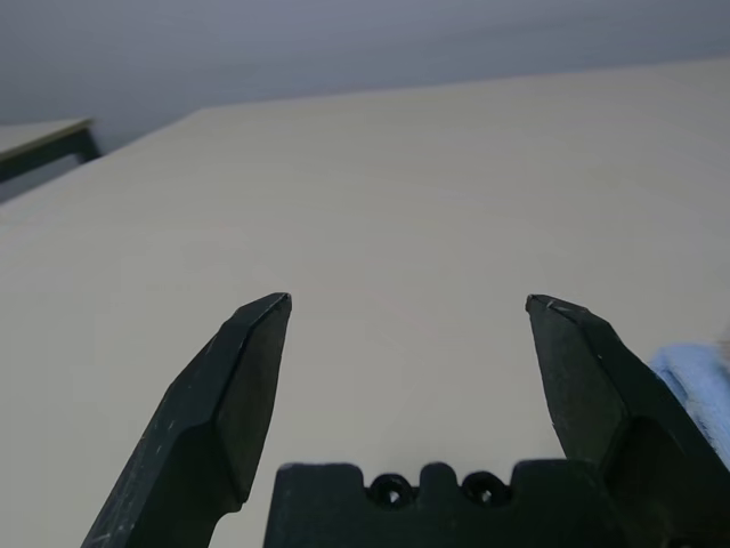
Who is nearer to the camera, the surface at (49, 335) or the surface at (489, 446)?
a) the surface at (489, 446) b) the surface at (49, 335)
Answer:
a
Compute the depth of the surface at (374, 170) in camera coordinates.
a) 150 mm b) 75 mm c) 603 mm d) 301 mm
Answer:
c
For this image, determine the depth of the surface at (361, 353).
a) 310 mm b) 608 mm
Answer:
a
